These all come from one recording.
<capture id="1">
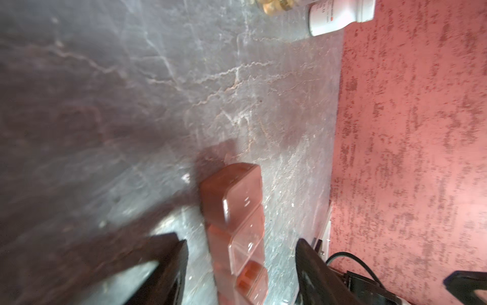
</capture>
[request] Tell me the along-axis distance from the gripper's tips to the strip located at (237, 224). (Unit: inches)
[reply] 0.4 in
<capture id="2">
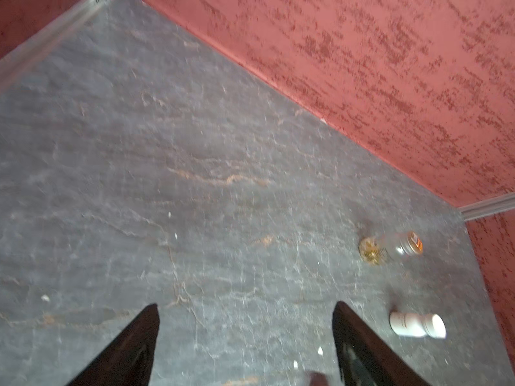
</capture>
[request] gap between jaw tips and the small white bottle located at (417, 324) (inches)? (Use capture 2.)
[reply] 17.1 in
